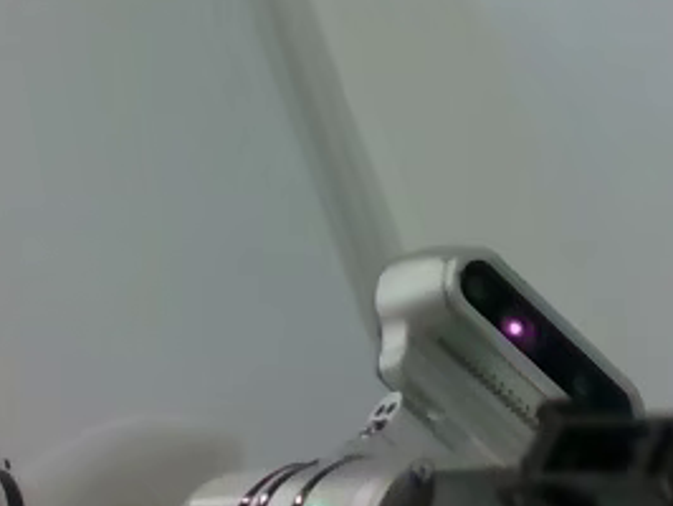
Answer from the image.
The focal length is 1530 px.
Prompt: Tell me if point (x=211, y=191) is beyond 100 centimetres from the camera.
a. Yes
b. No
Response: a

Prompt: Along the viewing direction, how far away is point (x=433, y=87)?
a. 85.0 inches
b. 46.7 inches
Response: b

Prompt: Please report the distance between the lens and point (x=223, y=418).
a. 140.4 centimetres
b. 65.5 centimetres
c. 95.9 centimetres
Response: a

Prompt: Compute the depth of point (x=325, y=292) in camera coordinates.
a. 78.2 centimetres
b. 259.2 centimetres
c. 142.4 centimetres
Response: c

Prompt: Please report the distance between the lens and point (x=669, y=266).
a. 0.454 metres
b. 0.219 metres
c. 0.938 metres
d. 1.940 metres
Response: c

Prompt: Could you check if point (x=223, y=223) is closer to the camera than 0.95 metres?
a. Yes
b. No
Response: b

